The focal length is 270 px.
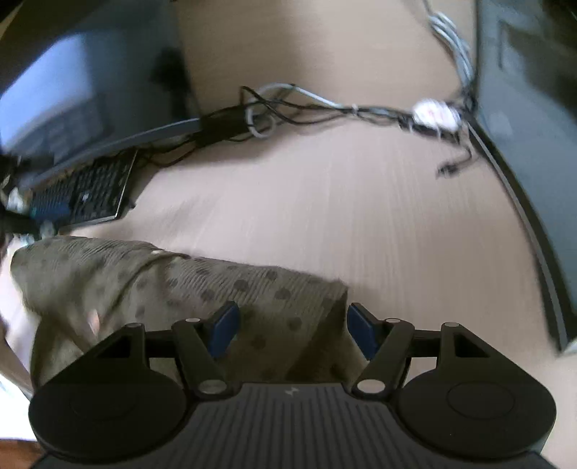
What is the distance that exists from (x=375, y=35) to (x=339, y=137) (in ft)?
0.616

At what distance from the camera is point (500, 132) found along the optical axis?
240 mm

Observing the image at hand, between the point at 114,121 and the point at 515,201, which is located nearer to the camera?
the point at 515,201

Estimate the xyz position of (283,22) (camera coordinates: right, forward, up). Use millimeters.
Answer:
(-15, 311, 359)

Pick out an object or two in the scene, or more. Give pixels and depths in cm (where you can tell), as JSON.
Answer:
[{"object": "dark monitor", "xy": [523, 108]}, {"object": "black keyboard", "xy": [90, 191], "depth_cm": 35.8}, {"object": "olive garment", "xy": [180, 288]}]

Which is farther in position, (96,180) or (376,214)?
(96,180)

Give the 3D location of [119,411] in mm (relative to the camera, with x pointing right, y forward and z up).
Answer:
(-38, 42, -35)

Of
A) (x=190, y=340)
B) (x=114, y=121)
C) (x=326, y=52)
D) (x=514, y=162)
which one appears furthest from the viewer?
(x=326, y=52)

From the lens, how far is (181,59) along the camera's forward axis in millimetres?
217

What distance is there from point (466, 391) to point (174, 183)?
42.1 centimetres

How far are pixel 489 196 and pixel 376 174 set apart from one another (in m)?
0.141

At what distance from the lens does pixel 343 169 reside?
1.049ft

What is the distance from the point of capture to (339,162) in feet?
1.087

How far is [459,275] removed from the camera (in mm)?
199

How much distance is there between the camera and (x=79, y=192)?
367 millimetres

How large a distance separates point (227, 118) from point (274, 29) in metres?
0.179

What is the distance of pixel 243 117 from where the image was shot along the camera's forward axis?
1.353ft

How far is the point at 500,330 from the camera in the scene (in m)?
0.159
